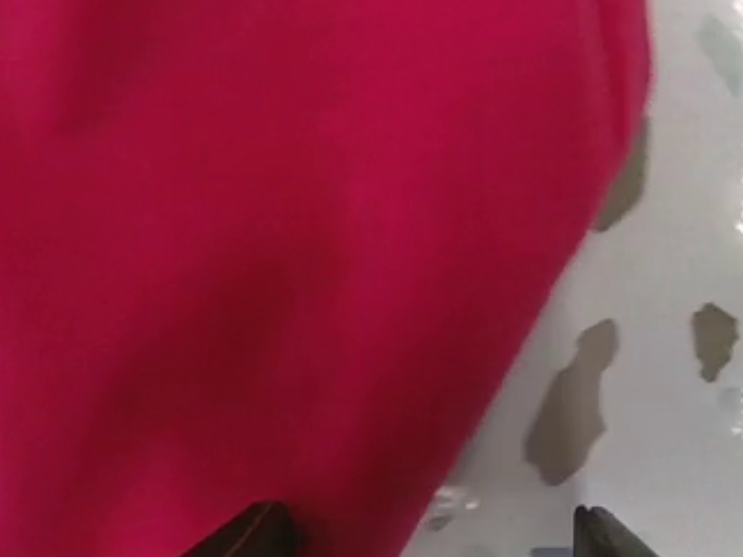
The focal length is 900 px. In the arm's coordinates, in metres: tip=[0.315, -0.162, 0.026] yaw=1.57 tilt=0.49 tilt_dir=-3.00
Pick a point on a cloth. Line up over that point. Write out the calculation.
Cloth: pixel (177, 150)
Going straight down, the gripper lands at: (436, 496)
Offset right in the picture ≈ -0.038 m
Offset up in the picture ≈ 0.059 m
Picture right, in the arm's axes = (cos(yaw), sin(yaw)) = (cos(1.57), sin(1.57)) = (0.001, 1.000)
Picture up, in the arm's axes = (-sin(yaw), cos(yaw)) = (-1.000, 0.001)
Move = offset right × picture right + offset up × picture up = -0.038 × (0.001, 1.000) + 0.059 × (-1.000, 0.001) = (-0.059, -0.038) m
New position = tip + move = (0.315, -0.162) + (-0.059, -0.038) = (0.256, -0.200) m
Distance to move = √((-0.059)² + (-0.038)²) = 0.070 m
Already lined up (within 0.02 m)? 0.070 ≥ 0.02, so no
